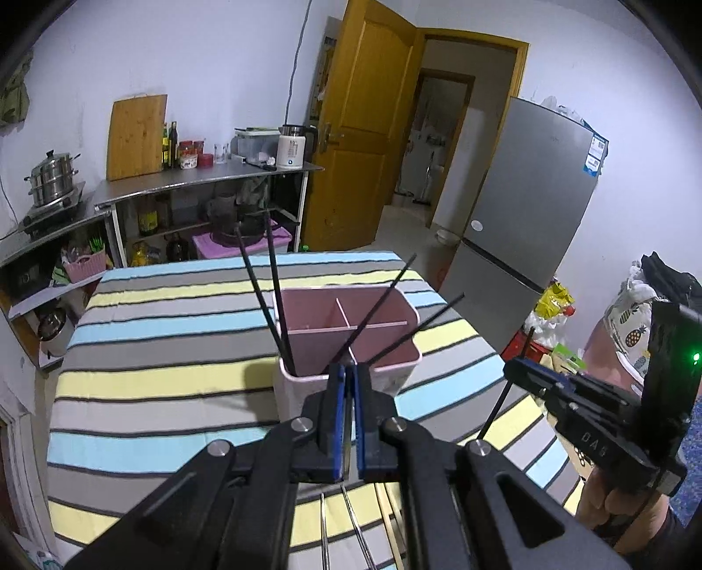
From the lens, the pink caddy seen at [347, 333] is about 27.4 centimeters away.
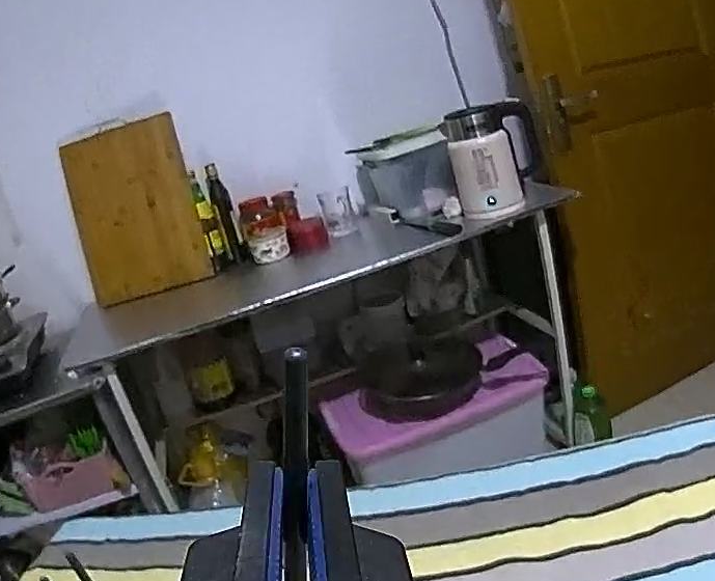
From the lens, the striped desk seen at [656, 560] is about 41.5 centimeters away.
